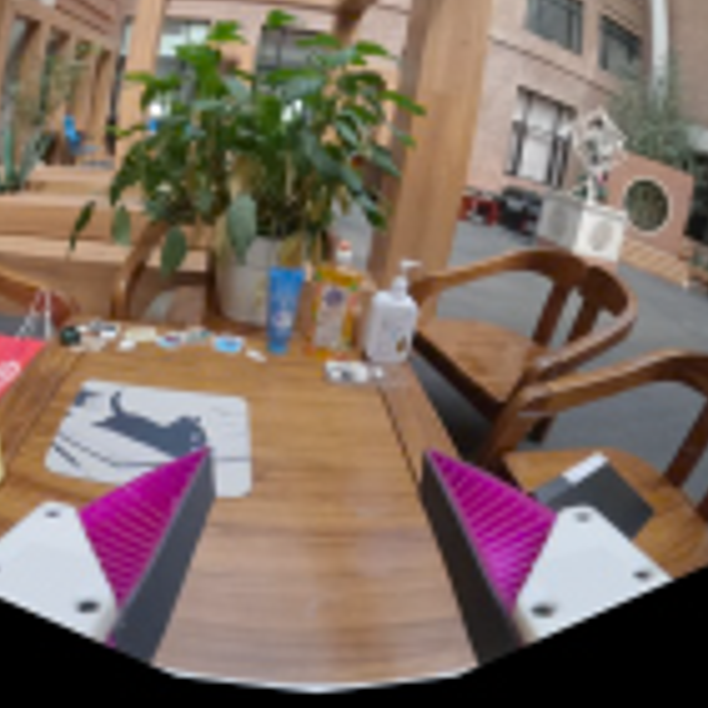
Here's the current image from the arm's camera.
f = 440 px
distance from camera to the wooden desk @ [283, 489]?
506mm
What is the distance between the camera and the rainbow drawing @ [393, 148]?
I can't tell, because I don't see any rainbow drawing.
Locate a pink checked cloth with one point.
I don't see any pink checked cloth in this image.
